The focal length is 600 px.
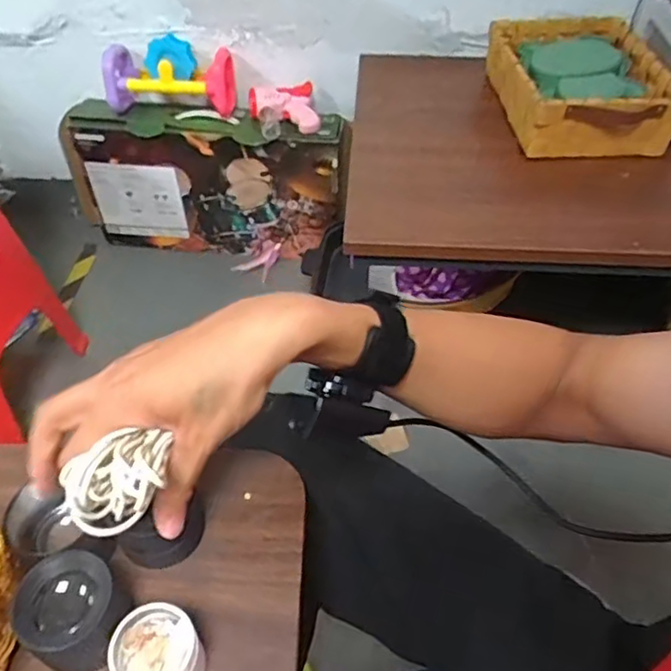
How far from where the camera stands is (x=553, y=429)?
1.473 ft

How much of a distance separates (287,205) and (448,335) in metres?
1.070

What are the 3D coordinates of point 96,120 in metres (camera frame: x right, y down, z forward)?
(-0.507, -0.455, 1.287)

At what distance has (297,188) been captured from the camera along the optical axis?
1.361 metres

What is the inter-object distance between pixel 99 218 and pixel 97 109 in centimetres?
29.4

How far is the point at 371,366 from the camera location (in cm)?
37.0

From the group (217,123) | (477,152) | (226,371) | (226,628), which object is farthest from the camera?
(217,123)

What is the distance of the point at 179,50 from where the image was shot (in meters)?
1.205

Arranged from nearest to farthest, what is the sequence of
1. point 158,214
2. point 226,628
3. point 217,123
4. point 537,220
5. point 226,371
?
point 226,371, point 226,628, point 537,220, point 217,123, point 158,214

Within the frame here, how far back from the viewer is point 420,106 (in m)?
1.081

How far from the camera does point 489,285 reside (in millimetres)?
1155

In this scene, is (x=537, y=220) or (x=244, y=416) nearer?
(x=244, y=416)

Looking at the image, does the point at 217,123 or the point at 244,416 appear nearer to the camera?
the point at 244,416

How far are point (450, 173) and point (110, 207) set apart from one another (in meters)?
0.864

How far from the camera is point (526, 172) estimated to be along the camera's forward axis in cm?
97.2

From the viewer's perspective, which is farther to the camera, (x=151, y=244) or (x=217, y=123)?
(x=151, y=244)

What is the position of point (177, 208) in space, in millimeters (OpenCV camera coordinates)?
(-373, -298, 1427)

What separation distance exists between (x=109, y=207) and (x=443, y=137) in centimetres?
82.8

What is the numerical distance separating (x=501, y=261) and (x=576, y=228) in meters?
0.120

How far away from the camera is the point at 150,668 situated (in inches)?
12.21

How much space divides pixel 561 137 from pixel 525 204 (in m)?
0.142

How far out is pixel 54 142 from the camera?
57.11 inches

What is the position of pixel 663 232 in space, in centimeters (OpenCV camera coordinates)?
(45.9, -14.3, 85.2)
